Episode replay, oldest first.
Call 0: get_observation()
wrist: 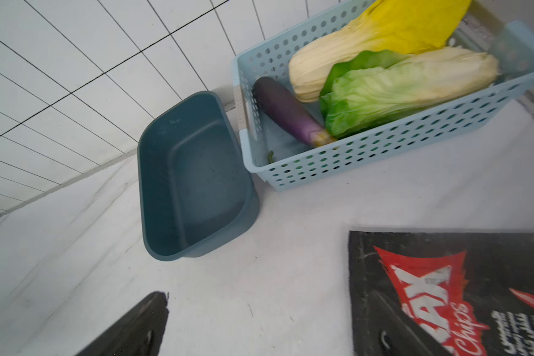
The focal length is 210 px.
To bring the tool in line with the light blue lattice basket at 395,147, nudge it right.
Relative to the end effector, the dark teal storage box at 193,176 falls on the left.
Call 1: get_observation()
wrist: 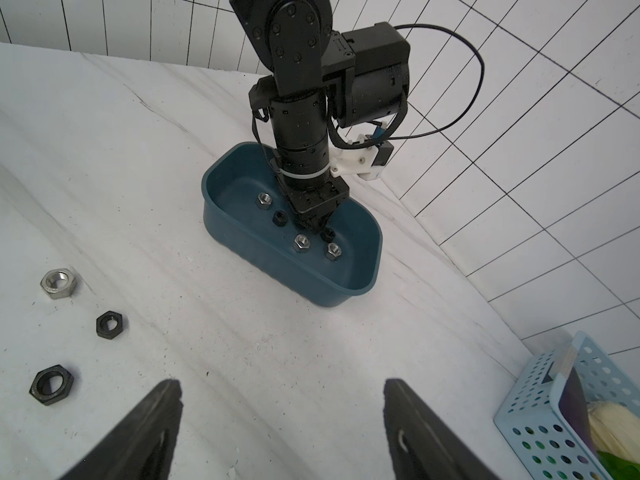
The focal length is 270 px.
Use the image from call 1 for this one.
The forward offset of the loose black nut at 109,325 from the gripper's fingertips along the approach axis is 13.4 cm.
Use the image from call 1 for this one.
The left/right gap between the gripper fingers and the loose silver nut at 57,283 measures 22.1 cm left.
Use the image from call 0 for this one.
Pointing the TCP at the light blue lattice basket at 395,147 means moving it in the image up.
